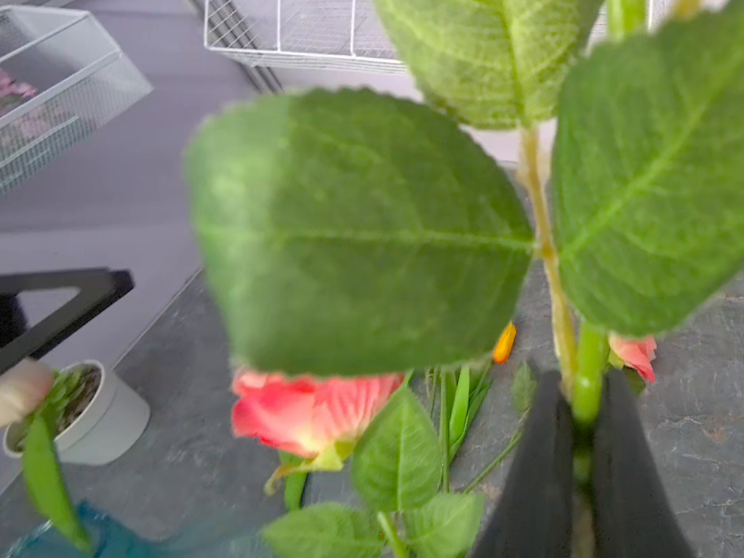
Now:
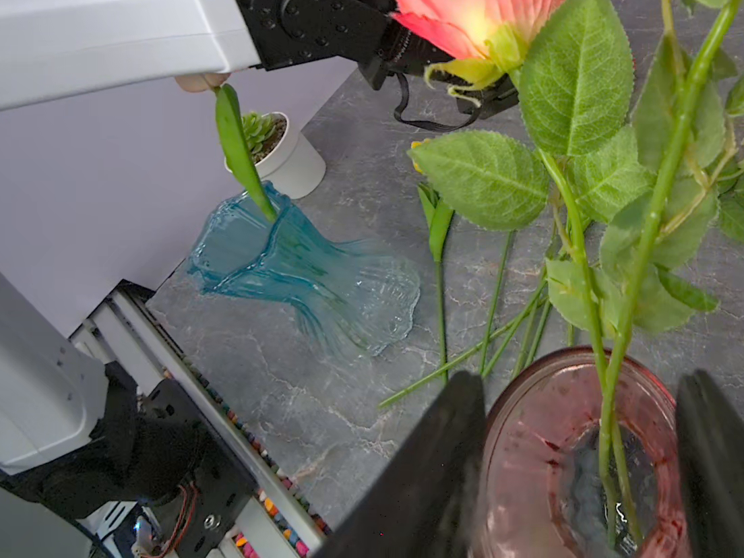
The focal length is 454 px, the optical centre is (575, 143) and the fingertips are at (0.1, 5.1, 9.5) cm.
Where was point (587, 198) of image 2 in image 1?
[417, 545]
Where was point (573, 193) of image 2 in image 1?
[404, 542]
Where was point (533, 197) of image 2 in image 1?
[369, 548]
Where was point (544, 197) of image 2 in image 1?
[379, 545]
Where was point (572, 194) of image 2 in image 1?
[403, 543]
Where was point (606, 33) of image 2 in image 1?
[418, 425]
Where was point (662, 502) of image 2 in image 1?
out of view
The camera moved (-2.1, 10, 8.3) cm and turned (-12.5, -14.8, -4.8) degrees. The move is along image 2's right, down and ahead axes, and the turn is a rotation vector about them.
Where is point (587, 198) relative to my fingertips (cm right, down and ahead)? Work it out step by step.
In image 1: (417, 545)
Lens distortion: small, but non-square pixels can throw off triangulation
Estimated depth ≈ 17.3 cm
Right of the camera = (x - centre x) * depth / focal length = (587 - 575) * 17.3 / 454 = 0.5 cm
Down from the camera = (y - centre y) * depth / focal length = (198 - 143) * 17.3 / 454 = 2.1 cm
From the fingertips = (right, down, depth) - fingertips = (0.5, 2.1, 17.3) - (0.1, 5.1, 9.5) = (0.4, -3.0, 7.8) cm
Between the fingers? no
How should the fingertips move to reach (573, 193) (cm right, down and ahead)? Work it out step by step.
In image 1: (404, 542)
Lens distortion: small, but non-square pixels can throw off triangulation
Estimated depth ≈ 17.2 cm
Right of the camera = (x - centre x) * depth / focal length = (573 - 575) * 17.2 / 454 = -0.1 cm
Down from the camera = (y - centre y) * depth / focal length = (193 - 143) * 17.2 / 454 = 1.9 cm
From the fingertips = (right, down, depth) - fingertips = (-0.1, 1.9, 17.2) - (0.1, 5.1, 9.5) = (-0.2, -3.2, 7.7) cm
Between the fingers? no
